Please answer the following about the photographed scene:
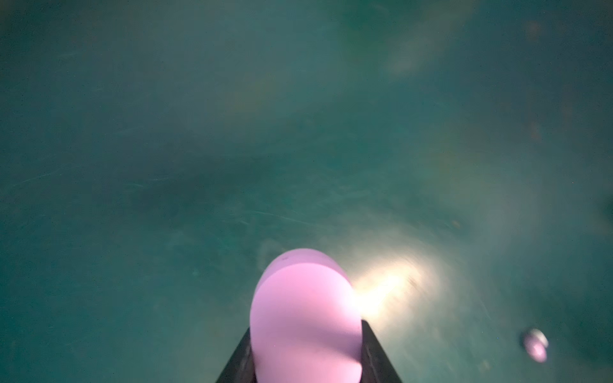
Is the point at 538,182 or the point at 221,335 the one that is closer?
the point at 221,335

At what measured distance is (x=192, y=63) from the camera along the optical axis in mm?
200

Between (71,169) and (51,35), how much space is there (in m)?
0.107

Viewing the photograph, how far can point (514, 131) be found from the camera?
24.4 cm

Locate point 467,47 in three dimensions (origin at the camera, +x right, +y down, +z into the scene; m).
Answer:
(0.179, -0.167, 0.233)

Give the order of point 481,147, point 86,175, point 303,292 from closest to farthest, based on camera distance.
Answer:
point 303,292
point 86,175
point 481,147

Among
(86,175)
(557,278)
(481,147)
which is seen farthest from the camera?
(557,278)

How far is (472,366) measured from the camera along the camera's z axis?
9.89 inches

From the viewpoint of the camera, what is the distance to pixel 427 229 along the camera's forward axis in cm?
23.6

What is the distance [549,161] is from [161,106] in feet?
1.393

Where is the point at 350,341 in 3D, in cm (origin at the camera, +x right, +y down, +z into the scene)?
(1.7, 4.2, 7.6)

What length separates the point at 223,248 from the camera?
211 mm

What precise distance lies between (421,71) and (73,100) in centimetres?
33.3

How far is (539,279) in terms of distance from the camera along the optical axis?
10.13 inches

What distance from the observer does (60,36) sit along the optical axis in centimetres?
18.7

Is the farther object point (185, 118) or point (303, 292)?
point (185, 118)

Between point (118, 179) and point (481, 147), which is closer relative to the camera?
point (118, 179)

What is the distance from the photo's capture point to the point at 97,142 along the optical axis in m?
0.193

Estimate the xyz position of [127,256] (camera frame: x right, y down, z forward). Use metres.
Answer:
(-0.163, 0.037, 0.200)

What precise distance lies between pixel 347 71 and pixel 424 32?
0.094 meters

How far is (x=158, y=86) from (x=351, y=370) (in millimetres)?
251

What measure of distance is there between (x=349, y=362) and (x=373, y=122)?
0.210 meters

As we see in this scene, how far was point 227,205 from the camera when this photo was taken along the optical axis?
8.25 inches
